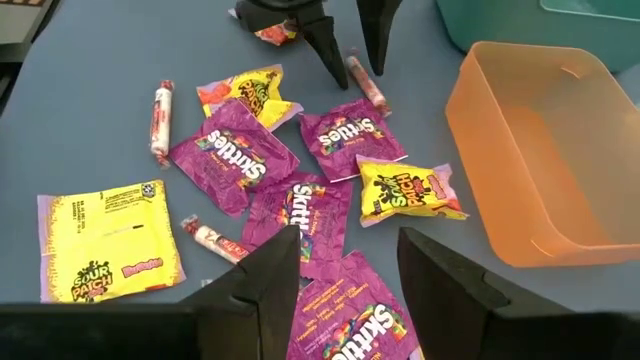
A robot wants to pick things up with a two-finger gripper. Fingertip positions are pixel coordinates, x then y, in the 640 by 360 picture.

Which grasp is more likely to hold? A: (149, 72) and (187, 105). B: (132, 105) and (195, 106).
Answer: B

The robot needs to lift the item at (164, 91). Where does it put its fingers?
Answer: [[139, 123], [185, 121]]

